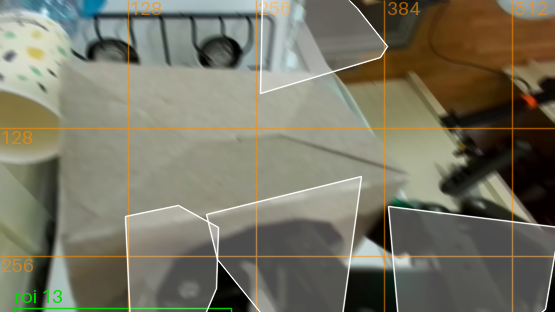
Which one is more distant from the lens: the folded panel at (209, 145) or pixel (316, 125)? Pixel (316, 125).
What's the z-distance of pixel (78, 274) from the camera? 9.2 cm.
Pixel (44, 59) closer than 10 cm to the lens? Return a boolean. False
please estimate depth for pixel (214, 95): 14.3 cm.
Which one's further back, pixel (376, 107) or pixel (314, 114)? Pixel (376, 107).
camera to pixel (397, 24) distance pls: 189.6 cm.
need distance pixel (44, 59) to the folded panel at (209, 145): 23.8 cm.
